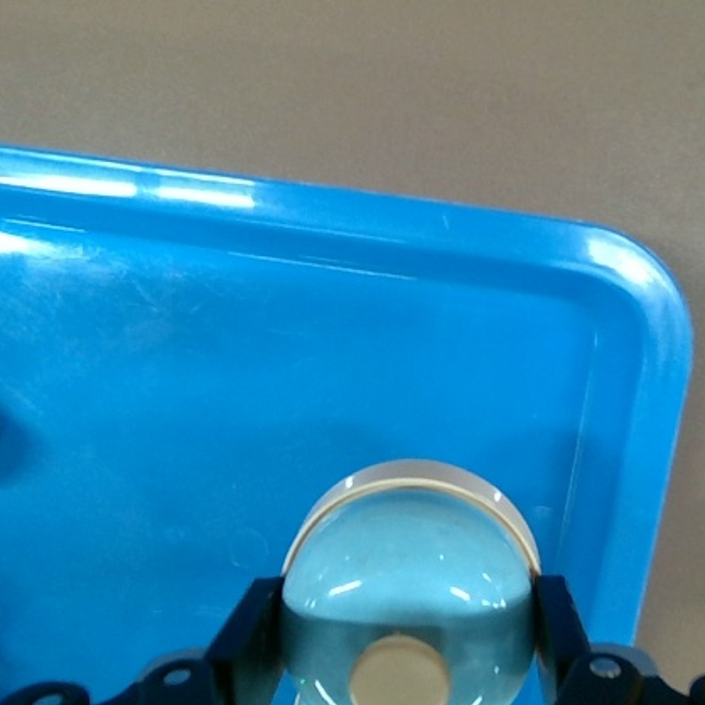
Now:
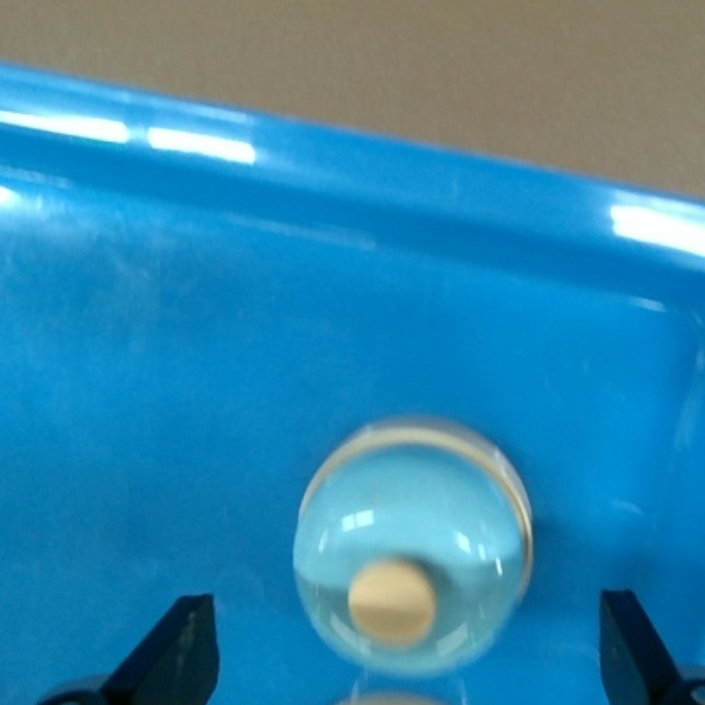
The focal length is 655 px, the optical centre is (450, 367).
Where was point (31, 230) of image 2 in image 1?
[74, 270]
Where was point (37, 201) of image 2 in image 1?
[79, 248]
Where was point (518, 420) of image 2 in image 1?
[460, 397]
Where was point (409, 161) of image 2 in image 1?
[355, 205]
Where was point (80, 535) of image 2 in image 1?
[122, 511]
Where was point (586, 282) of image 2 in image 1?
[502, 286]
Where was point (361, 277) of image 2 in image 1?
[331, 292]
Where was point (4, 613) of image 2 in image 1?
[64, 578]
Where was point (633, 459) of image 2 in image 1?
[552, 422]
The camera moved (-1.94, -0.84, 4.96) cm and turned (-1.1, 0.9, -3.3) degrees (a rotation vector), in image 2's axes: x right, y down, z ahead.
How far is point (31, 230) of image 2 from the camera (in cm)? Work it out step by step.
Match in image 1: (74, 270)
Lens distortion: small
With the camera's turn undone = (74, 270) rotated by (1.1, -0.9, 3.3) degrees = (66, 234)
Parallax in x = 66 - 31 = 35 px
Pixels from centre = 66 - 450 = -384 px
Depth = (focal length × move right - pixels from centre × move ahead) / parallax = (655 × (-1.94) - (-384) × 4.96) / 35 = (-1270.7 - (-1904.64)) / 35 = 633.94 / 35 = 18.1 cm
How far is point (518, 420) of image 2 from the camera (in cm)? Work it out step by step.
Match in image 1: (460, 397)
Lens distortion: small
With the camera's turn undone = (460, 397) rotated by (1.1, -0.9, 3.3) degrees = (448, 385)
Parallax in x = 448 - 518 = -70 px
Pixels from centre = 448 - 450 = -2 px
Depth = (focal length × move right - pixels from centre × move ahead) / parallax = (655 × (-1.94) - (-2) × 4.96) / (-70) = (-1270.7 - (-9.92)) / (-70) = -1260.78 / (-70) = 18.0 cm
